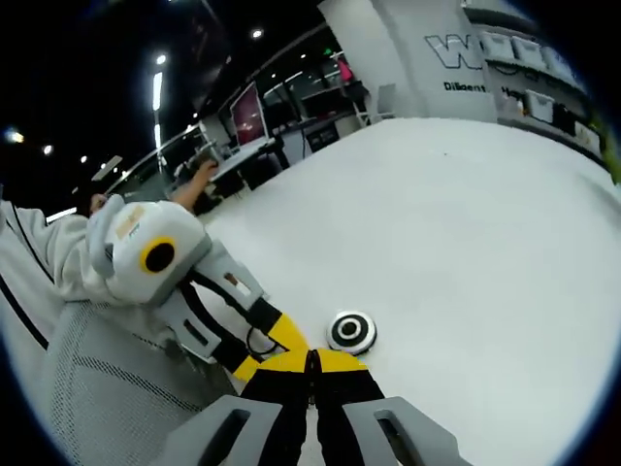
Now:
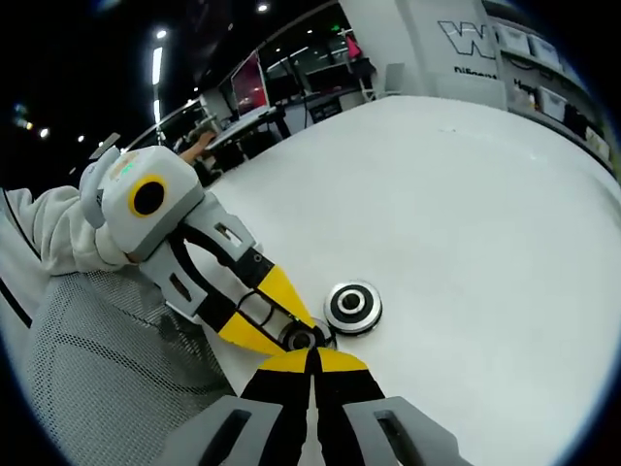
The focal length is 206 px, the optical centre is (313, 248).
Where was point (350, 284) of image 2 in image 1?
[348, 314]
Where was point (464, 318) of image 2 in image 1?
[449, 337]
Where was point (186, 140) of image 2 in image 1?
[187, 166]
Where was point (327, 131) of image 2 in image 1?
[324, 163]
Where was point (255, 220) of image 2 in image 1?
[261, 255]
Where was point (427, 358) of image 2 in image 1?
[417, 373]
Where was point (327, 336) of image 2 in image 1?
hidden
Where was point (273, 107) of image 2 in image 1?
[271, 138]
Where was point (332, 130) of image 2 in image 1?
[329, 161]
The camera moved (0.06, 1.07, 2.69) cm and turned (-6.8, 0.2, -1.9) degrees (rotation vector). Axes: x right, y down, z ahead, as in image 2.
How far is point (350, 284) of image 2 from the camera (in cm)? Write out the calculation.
In image 1: (348, 314)
Lens distortion: small
With the camera's turn undone = (348, 314) rotated by (6.8, -0.2, 1.9) degrees = (344, 289)
Parallax in x = 344 − 350 = -6 px, too small to triangulate
Estimated depth ≈ 15.3 cm
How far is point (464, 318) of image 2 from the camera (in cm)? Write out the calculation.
In image 1: (449, 337)
Lens distortion: too large to triangulate
Estimated depth ≈ 11.7 cm
